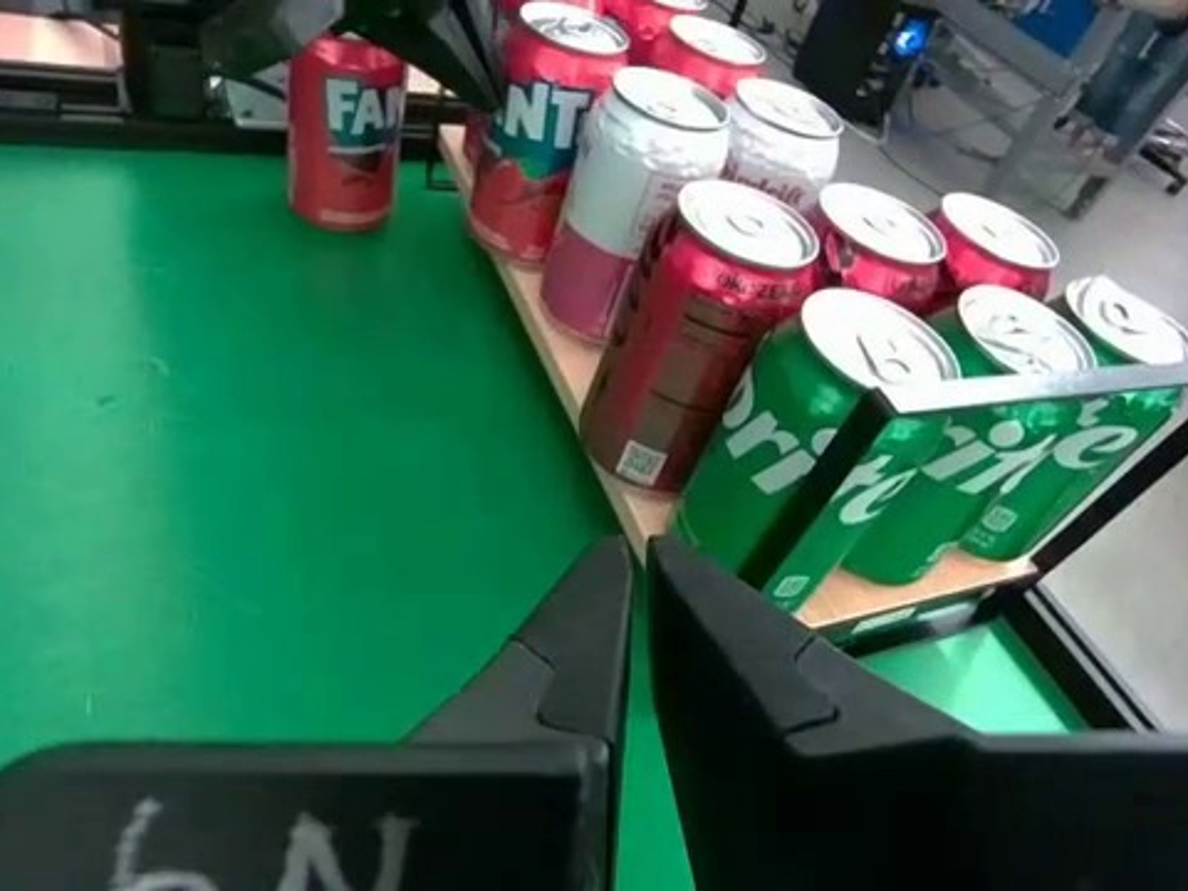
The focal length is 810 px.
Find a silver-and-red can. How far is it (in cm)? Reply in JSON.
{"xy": [718, 285], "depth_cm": 27.7}
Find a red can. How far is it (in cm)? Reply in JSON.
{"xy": [565, 40], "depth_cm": 37.4}
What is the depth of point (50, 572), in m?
0.305
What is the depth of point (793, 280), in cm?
28.1
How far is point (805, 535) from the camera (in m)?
0.249
